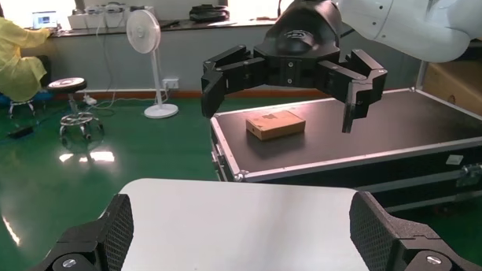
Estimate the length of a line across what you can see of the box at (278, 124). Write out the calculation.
True size: about 29.5 cm
Edges: (246, 130), (303, 120)
Size in the image = sqrt((303 - 246)^2 + (130 - 120)^2) = 58 px
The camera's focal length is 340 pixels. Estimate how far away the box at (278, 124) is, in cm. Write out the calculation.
Depth = focal length * true size / size in the image = 340 * 29.5 / 58 = 172.9 cm
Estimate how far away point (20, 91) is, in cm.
335.7
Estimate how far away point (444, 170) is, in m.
1.675
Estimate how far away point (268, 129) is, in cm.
166.0
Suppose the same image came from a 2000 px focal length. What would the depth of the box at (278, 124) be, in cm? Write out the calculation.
Depth = focal length * true size / size in the image = 2000 * 29.5 / 58 = 1017.2 cm
